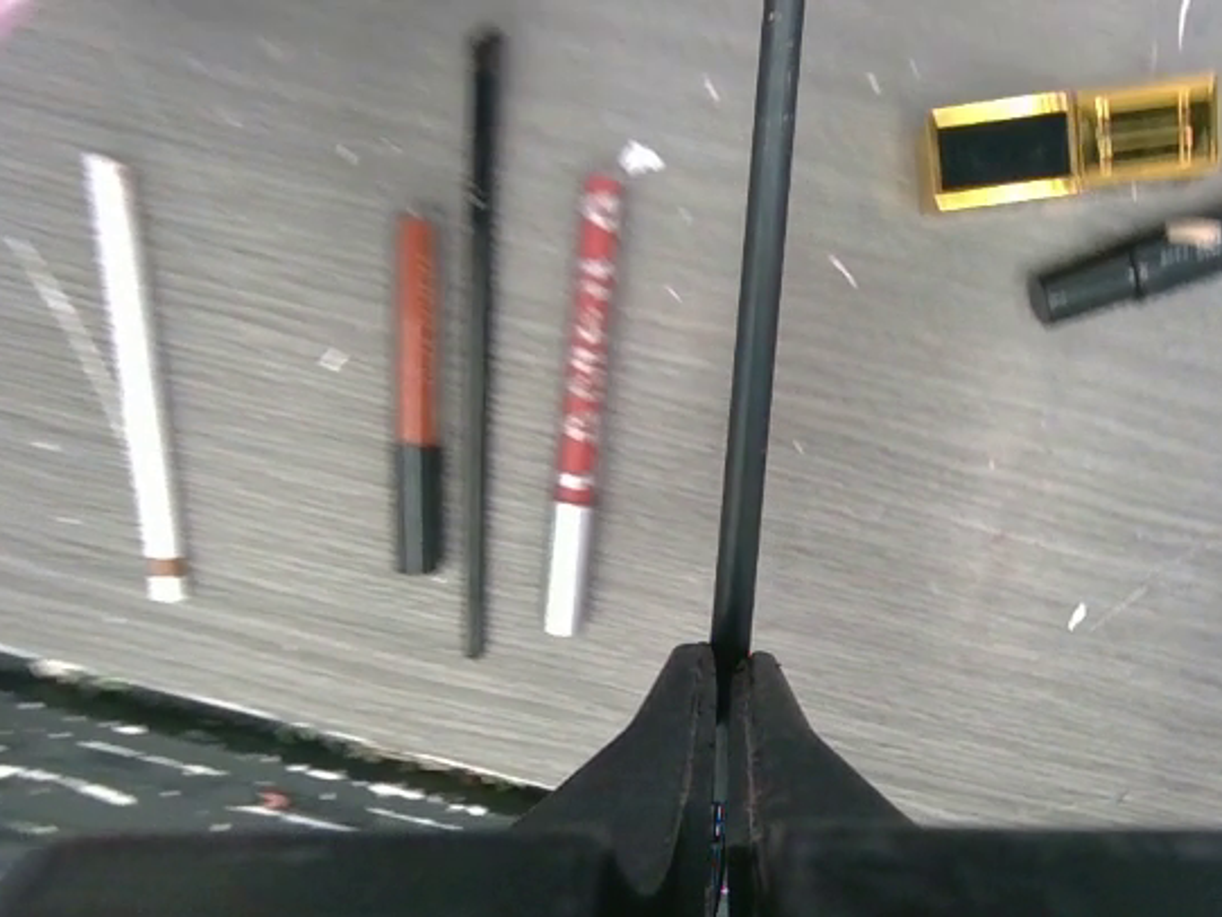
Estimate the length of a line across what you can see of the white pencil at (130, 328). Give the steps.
Physical size ≈ 12.9 cm
Edge pixels: (105, 156), (171, 601)
Size in the image = √((171 - 105)² + (601 - 156)²) = 450 px
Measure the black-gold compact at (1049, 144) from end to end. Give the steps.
Physical size ≈ 7.7 cm
Edge pixels: (924, 161), (1218, 122)
Size in the image = √((1218 - 924)² + (161 - 122)²) = 297 px
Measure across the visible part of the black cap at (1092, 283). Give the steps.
Physical size ≈ 2.8 cm
Edge pixels: (1030, 303), (1136, 270)
Size in the image = √((1136 - 1030)² + (303 - 270)²) = 111 px
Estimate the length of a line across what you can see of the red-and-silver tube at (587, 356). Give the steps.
Physical size ≈ 13.3 cm
Edge pixels: (562, 636), (604, 172)
Size in the image = √((604 - 562)² + (636 - 172)²) = 466 px
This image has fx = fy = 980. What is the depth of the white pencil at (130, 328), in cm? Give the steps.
Depth = focal length · physical size / size in the image = 980 · 12.9 / 450 = 28.1 cm
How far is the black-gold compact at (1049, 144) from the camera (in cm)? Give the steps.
Depth = focal length · physical size / size in the image = 980 · 7.7 / 297 = 25.4 cm
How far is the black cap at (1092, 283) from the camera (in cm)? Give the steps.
Depth = focal length · physical size / size in the image = 980 · 2.8 / 111 = 24.7 cm
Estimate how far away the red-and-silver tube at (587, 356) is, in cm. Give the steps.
Depth = focal length · physical size / size in the image = 980 · 13.3 / 466 = 28.0 cm
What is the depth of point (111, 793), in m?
0.313
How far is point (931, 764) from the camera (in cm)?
30.6
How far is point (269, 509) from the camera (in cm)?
29.5
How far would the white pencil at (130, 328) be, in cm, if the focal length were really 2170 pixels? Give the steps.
Depth = focal length · physical size / size in the image = 2170 · 12.9 / 450 = 62.2 cm
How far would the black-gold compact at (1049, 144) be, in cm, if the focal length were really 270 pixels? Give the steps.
Depth = focal length · physical size / size in the image = 270 · 7.7 / 297 = 7.0 cm
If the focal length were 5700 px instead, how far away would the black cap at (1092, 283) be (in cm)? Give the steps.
Depth = focal length · physical size / size in the image = 5700 · 2.8 / 111 = 143.8 cm
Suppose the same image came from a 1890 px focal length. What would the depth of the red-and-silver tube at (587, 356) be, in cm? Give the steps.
Depth = focal length · physical size / size in the image = 1890 · 13.3 / 466 = 53.9 cm
